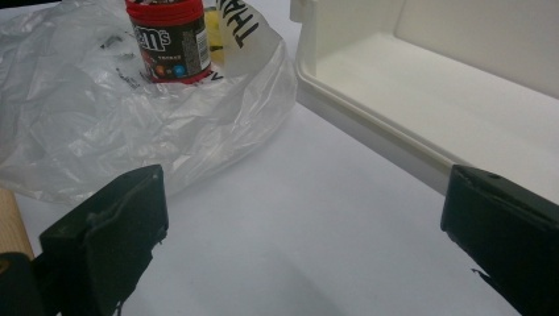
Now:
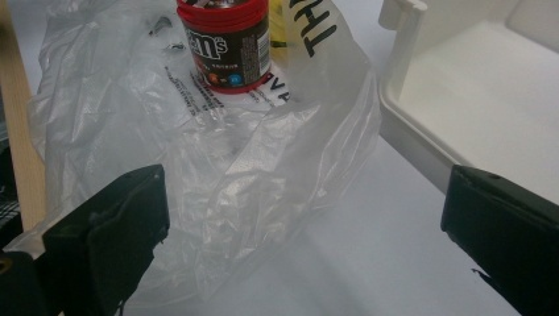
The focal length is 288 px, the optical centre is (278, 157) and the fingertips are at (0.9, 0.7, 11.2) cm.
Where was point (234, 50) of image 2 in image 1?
[176, 42]
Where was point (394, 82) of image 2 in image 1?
[306, 59]
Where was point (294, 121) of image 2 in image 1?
[227, 85]
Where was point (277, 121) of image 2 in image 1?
[213, 85]
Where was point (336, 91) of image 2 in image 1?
[259, 65]
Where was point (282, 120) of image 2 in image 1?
[217, 84]
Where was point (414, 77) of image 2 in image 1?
[328, 67]
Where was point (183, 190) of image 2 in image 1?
[132, 134]
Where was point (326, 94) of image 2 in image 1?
[252, 68]
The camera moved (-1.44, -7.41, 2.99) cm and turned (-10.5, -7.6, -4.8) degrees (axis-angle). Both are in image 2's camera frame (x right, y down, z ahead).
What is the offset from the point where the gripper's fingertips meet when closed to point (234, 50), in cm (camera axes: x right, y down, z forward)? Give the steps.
In image 1: (176, 42)
Lens distortion: small
Without the rotation = (176, 42) rotated by (10.5, 7.6, 4.8) degrees = (222, -26)
Disparity in y = -26 - 50 = -76 px
Pixels from centre = -26 - 157 = -183 px
Depth = (focal length * move down - pixels from centre * move ahead) / disparity = (288 * (-7.41) - (-183) * 2.99) / (-76) = (-2134.08 - (-547.17)) / (-76) = -1586.91 / (-76) = 20.9 cm
Right of the camera = (x - centre x) * depth / focal length = (234 - 278) * 20.9 / 288 = -3.2 cm
Down from the camera = (y - centre y) * depth / focal length = (50 - 157) * 20.9 / 288 = -7.8 cm
From the fingertips = (right, down, depth) - fingertips = (-3.2, -7.8, 20.9) - (0.9, 0.7, 11.2) = (-4.1, -8.5, 9.7) cm
Is that point where the fingertips would close? no
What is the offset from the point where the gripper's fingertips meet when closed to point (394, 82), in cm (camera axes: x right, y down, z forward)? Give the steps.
In image 1: (306, 59)
Lens distortion: small
Without the rotation = (306, 59) rotated by (10.5, 7.6, 4.8) degrees = (361, -3)
Disparity in y = -3 - 82 = -85 px
Pixels from centre = -3 - 157 = -160 px
Depth = (focal length * move down - pixels from centre * move ahead) / disparity = (288 * (-7.41) - (-160) * 2.99) / (-85) = (-2134.08 - (-478.4)) / (-85) = -1655.68 / (-85) = 19.5 cm
Right of the camera = (x - centre x) * depth / focal length = (394 - 278) * 19.5 / 288 = 7.9 cm
Down from the camera = (y - centre y) * depth / focal length = (82 - 157) * 19.5 / 288 = -5.1 cm
From the fingertips = (right, down, depth) - fingertips = (7.9, -5.1, 19.5) - (0.9, 0.7, 11.2) = (7.0, -5.8, 8.3) cm
Is that point where the fingertips would close? no
